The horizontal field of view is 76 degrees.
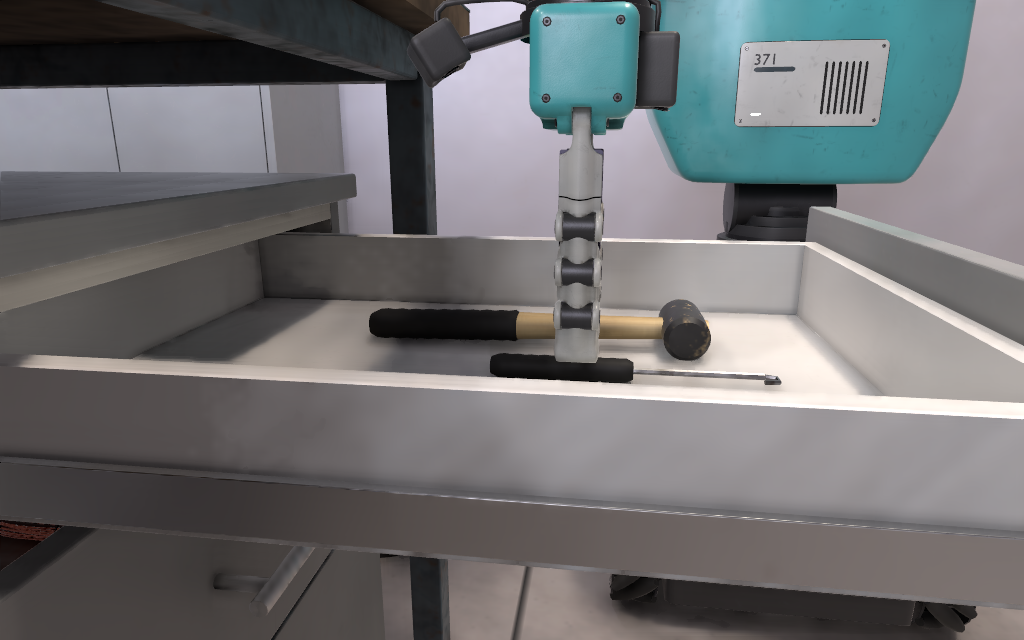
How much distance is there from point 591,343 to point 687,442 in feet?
0.474

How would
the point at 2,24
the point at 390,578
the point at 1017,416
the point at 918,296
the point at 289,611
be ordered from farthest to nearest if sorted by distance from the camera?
1. the point at 390,578
2. the point at 2,24
3. the point at 289,611
4. the point at 918,296
5. the point at 1017,416

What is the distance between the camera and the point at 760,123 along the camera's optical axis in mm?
848

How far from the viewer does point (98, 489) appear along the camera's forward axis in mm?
248

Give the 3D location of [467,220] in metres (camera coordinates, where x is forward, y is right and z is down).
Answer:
(2.112, -0.144, -0.322)

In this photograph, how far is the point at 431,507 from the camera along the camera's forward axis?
0.229 meters

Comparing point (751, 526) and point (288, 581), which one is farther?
point (288, 581)

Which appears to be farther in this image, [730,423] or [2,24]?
[2,24]

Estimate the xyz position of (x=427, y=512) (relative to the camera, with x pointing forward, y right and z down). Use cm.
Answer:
(23.0, -3.0, 6.8)

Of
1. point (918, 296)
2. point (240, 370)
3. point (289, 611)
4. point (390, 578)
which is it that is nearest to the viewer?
point (240, 370)

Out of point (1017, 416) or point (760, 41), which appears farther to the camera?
point (760, 41)

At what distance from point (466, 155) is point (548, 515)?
1.932 meters

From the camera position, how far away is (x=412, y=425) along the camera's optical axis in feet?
0.744

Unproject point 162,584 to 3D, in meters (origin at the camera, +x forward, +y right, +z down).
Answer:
(0.351, -0.188, 0.142)

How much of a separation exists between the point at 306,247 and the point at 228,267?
6.9 cm

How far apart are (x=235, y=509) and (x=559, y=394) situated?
0.422ft

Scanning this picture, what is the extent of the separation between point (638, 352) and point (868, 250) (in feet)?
0.531

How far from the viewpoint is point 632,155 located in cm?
198.6

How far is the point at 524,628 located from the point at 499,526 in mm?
729

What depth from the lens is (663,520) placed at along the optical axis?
0.713 ft

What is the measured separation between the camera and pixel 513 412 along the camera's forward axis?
22.0 centimetres

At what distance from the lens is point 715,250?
20.90 inches

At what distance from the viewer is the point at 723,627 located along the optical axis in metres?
0.873
